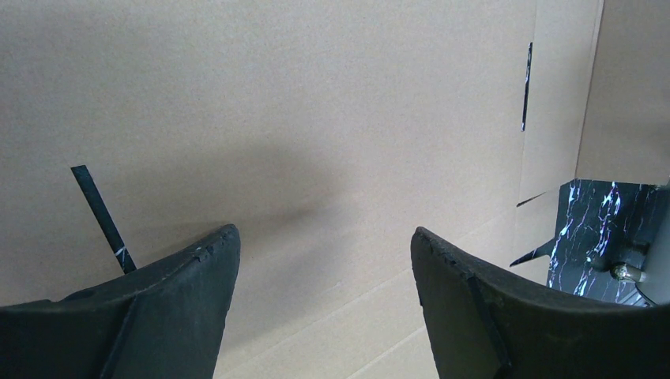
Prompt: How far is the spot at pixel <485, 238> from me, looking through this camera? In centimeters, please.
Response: It's roughly 26 cm from the lens.

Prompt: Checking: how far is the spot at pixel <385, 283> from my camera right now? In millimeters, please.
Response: It's 212 mm away.

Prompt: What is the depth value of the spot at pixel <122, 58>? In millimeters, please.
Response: 110 mm or so.

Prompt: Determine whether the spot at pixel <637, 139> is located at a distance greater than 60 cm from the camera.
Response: No.

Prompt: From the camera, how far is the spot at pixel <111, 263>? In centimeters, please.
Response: The spot at pixel <111, 263> sits about 13 cm away.

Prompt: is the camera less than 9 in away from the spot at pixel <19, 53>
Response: Yes.

